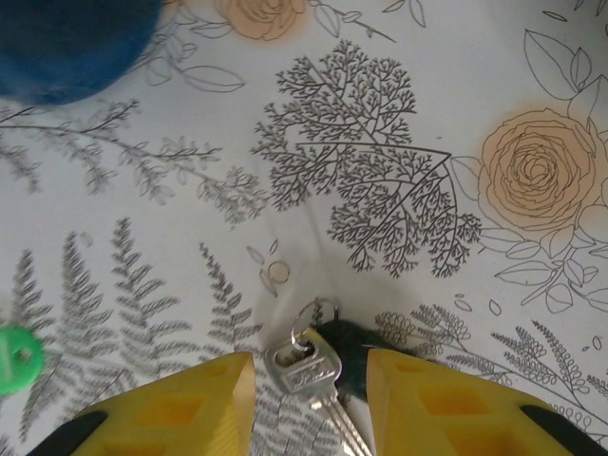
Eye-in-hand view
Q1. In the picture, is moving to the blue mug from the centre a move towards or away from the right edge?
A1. away from

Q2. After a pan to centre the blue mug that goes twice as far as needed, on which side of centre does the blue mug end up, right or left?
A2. right

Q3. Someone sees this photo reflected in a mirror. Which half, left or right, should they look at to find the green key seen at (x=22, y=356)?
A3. right

